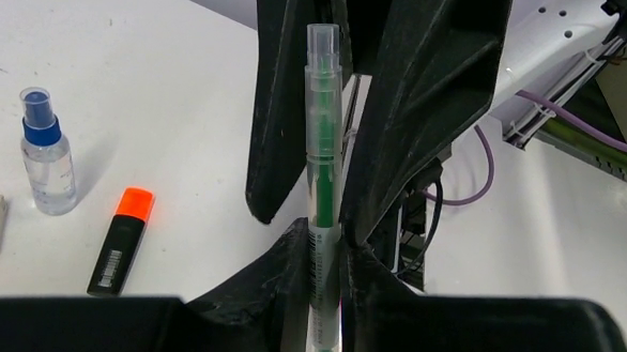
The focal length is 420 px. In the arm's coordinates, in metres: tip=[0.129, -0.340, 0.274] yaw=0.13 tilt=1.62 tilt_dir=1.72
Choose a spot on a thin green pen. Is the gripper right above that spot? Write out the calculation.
Thin green pen: at (322, 72)
Going straight down, the gripper lands at: (325, 232)
Error right in the image ≈ -0.021 m
Error up in the image ≈ 0.006 m
Image right, in the arm's axes = (cos(yaw), sin(yaw)) = (cos(0.13), sin(0.13)) = (0.992, 0.130)
Image up, in the arm's axes = (-sin(yaw), cos(yaw)) = (-0.130, 0.992)
Move = error right × image right + error up × image up = -0.021 × (0.992, 0.130) + 0.006 × (-0.130, 0.992) = (-0.022, 0.003) m
Goal = tip + move = (0.129, -0.340) + (-0.022, 0.003) = (0.107, -0.337) m
Length of the move = √((-0.022)² + 0.003²) = 0.022 m
Lined up (within 0.02 m)? 0.022 ≥ 0.02, so no
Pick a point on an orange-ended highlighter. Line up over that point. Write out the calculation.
Orange-ended highlighter: at (118, 254)
Going straight down, the gripper lands at: (325, 232)
Error right in the image ≈ -0.105 m
Error up in the image ≈ 0.109 m, ignoring height (the point only appears below the landing spot because of the viewpoint)
Image right, in the arm's axes = (cos(yaw), sin(yaw)) = (cos(0.13), sin(0.13)) = (0.992, 0.130)
Image up, in the arm's axes = (-sin(yaw), cos(yaw)) = (-0.130, 0.992)
Move = error right × image right + error up × image up = -0.105 × (0.992, 0.130) + 0.109 × (-0.130, 0.992) = (-0.118, 0.094) m
Goal = tip + move = (0.129, -0.340) + (-0.118, 0.094) = (0.011, -0.246) m
Length of the move = √((-0.118)² + 0.094²) = 0.151 m
Lined up already (within 0.02 m)? 0.151 ≥ 0.02, so no
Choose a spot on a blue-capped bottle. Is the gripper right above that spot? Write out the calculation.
Blue-capped bottle: at (46, 150)
Going straight down, the gripper lands at: (325, 232)
Error right in the image ≈ -0.166 m
Error up in the image ≈ 0.139 m
Image right, in the arm's axes = (cos(yaw), sin(yaw)) = (cos(0.13), sin(0.13)) = (0.992, 0.130)
Image up, in the arm's axes = (-sin(yaw), cos(yaw)) = (-0.130, 0.992)
Move = error right × image right + error up × image up = -0.166 × (0.992, 0.130) + 0.139 × (-0.130, 0.992) = (-0.183, 0.116) m
Goal = tip + move = (0.129, -0.340) + (-0.183, 0.116) = (-0.054, -0.224) m
Length of the move = √((-0.183)² + 0.116²) = 0.217 m
Lined up (within 0.02 m)? 0.217 ≥ 0.02, so no
